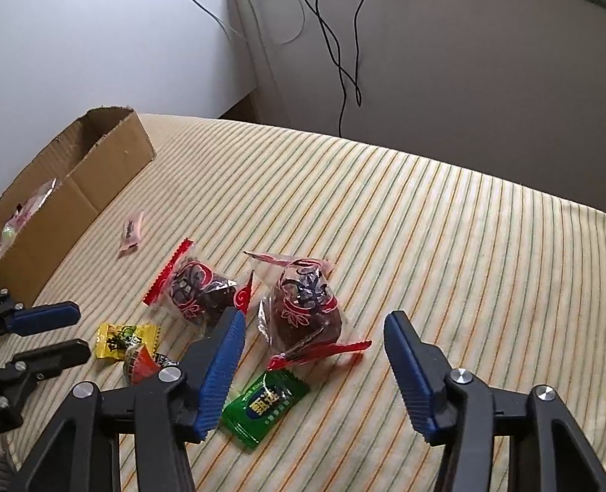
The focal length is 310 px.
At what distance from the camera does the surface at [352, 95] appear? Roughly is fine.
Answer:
About 55 cm
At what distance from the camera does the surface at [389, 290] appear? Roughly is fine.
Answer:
About 17 cm
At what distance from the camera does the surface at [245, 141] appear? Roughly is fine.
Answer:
About 29 cm
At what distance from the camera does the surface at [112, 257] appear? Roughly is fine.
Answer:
About 23 cm
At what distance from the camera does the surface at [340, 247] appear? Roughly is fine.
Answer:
About 20 cm
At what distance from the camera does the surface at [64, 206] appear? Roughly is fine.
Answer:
About 22 cm
